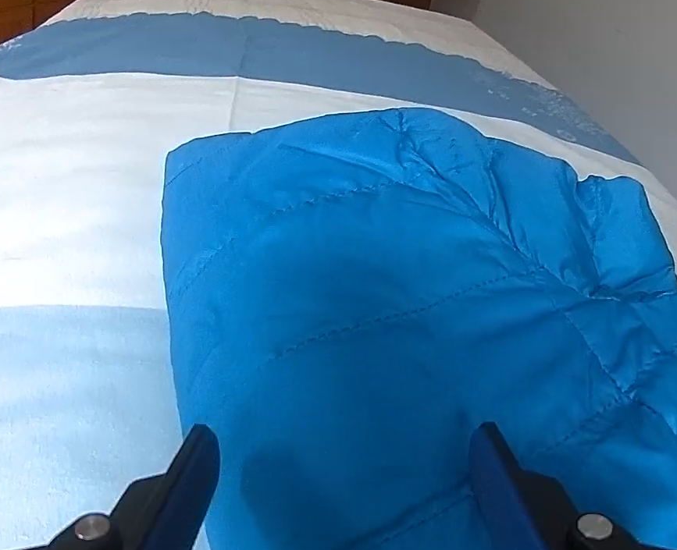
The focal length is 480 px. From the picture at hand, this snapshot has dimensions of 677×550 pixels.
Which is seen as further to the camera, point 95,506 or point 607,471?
point 95,506

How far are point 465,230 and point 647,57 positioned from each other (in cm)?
138.4

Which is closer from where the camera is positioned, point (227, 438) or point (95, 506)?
point (227, 438)

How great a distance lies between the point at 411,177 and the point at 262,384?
10.8cm

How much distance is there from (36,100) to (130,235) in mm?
252

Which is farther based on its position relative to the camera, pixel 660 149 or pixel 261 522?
pixel 660 149

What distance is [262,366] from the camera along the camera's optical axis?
0.417 ft

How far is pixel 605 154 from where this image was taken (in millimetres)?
589

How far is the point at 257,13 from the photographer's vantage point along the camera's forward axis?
0.725 meters

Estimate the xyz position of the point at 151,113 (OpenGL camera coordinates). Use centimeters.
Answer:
(-16.6, 14.6, -39.5)

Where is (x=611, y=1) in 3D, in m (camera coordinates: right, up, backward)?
(0.855, 0.893, -1.190)

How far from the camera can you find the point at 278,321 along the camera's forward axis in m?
0.137

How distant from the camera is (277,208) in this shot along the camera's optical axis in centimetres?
17.2

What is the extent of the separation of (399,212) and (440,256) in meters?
0.024

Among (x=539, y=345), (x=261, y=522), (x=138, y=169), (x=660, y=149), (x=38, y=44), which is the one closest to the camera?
(x=261, y=522)

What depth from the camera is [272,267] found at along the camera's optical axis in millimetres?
152

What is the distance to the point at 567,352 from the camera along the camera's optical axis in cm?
14.4

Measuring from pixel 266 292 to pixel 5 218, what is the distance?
0.232m

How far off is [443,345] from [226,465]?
2.73 inches

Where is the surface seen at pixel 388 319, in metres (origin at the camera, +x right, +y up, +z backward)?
(0.015, -0.013, -0.141)

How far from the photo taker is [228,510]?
0.343 feet

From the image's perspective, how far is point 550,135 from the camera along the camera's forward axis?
0.572 metres

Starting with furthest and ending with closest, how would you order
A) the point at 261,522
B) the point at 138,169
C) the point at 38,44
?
the point at 38,44 → the point at 138,169 → the point at 261,522
